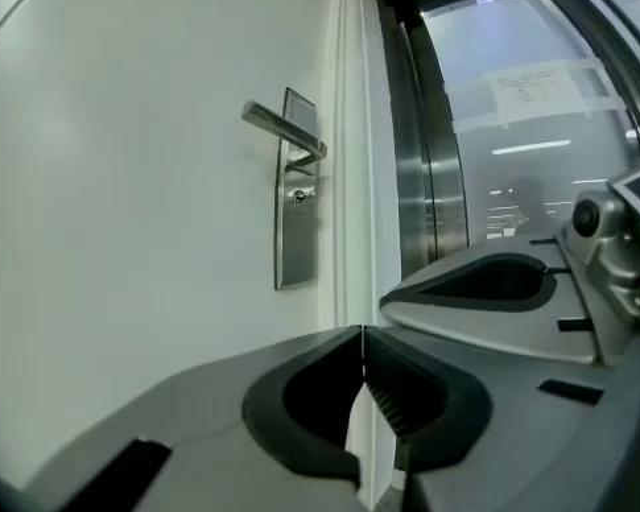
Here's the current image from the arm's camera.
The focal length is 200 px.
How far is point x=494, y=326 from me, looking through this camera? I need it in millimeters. 57 millimetres
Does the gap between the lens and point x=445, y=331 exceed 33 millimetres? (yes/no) yes
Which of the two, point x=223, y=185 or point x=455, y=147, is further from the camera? point x=455, y=147
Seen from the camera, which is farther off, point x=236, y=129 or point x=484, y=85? point x=484, y=85
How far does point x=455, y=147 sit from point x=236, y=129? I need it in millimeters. 641 millimetres
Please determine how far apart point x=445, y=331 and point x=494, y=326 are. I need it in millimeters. 19 millimetres
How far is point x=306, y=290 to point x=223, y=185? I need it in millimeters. 191 millimetres
